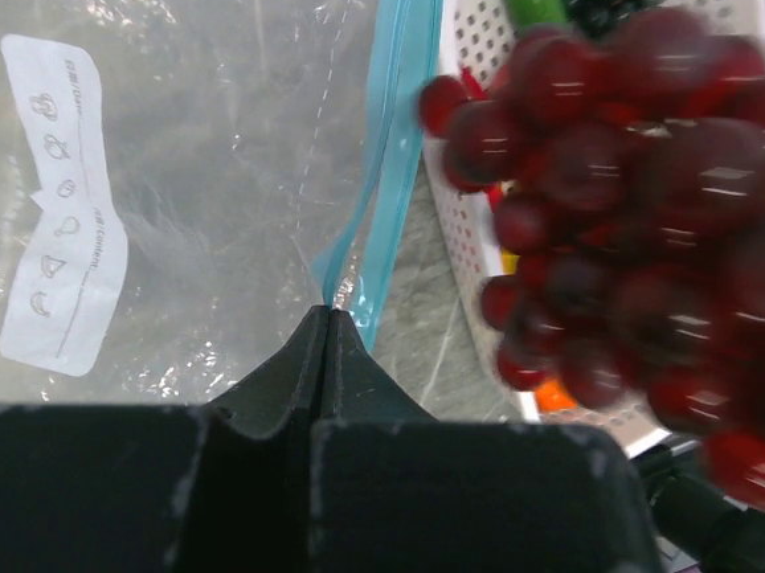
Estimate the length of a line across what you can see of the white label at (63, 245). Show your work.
True size ≈ 17.3 cm
Edges: (62, 372), (65, 45)
Apparent size = √((65 − 62)² + (372 − 45)²) = 327 px
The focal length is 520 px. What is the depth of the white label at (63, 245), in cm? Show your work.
Depth = focal length × true size / apparent size = 520 × 17.3 / 327 = 27.5 cm
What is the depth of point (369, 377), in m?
0.094
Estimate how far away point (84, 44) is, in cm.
26.0
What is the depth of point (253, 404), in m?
0.080
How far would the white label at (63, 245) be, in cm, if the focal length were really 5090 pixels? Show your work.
Depth = focal length × true size / apparent size = 5090 × 17.3 / 327 = 269.3 cm
